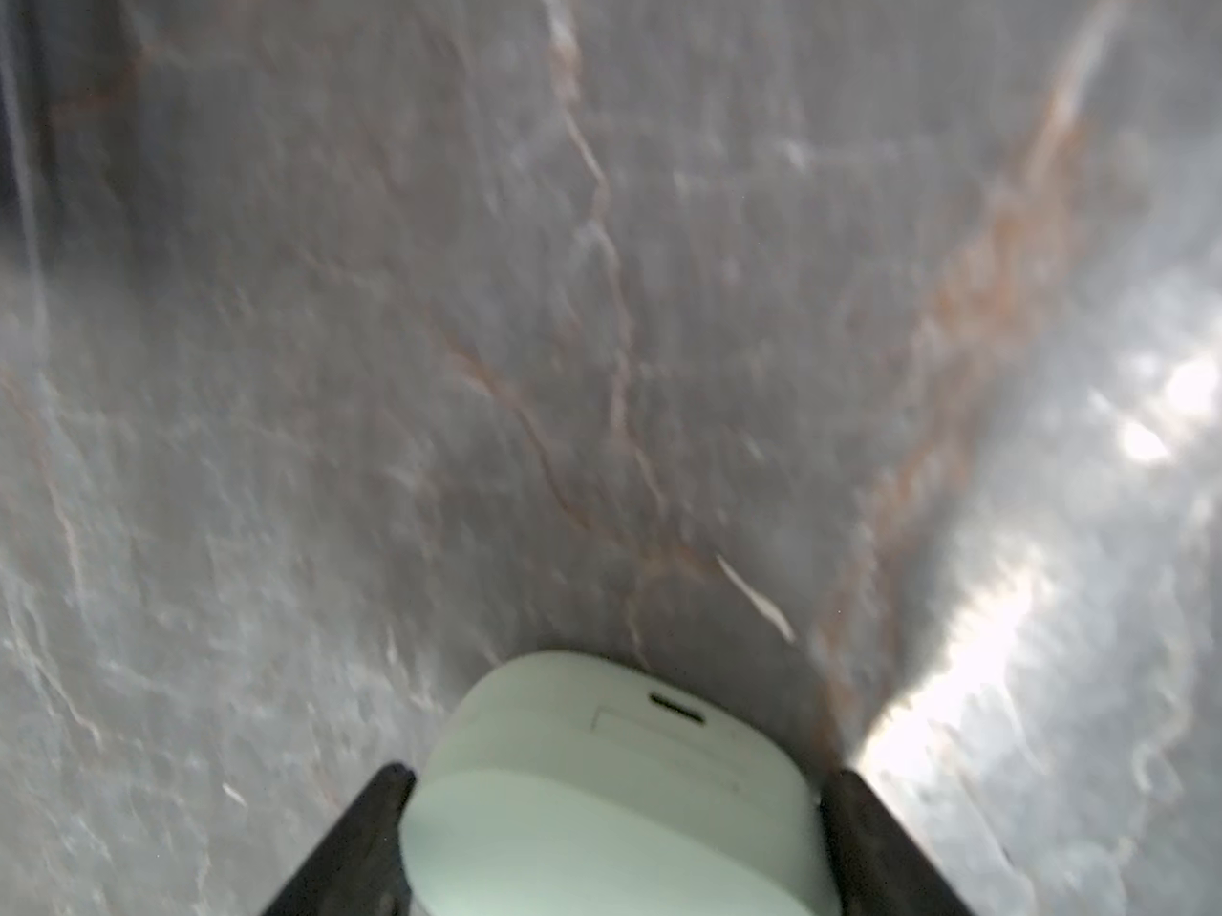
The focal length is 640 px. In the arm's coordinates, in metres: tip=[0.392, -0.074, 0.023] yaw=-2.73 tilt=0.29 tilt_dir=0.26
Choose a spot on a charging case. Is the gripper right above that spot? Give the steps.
Charging case: pixel (611, 839)
Where the gripper would land: (613, 800)
Error right in the image ~ 0.005 m
Error up in the image ~ 0.013 m (measured parallel to the ground, though from here the point appears below the landing spot)
Image right, in the arm's axes = (cos(yaw), sin(yaw)) = (cos(-2.73), sin(-2.73)) = (-0.916, -0.400)
Image up, in the arm's axes = (-sin(yaw), cos(yaw)) = (0.400, -0.916)
Move = error right * image right + error up * image up = 0.005 * (-0.916, -0.400) + 0.013 * (0.400, -0.916) = (0.001, -0.014) m
Goal = tip + move = (0.392, -0.074) + (0.001, -0.014) = (0.393, -0.088) m
Distance to move = sqrt(0.001**2 + (-0.014)**2) = 0.014 m
Lined up (within 0.02 m)? 0.014 < 0.02, so yes
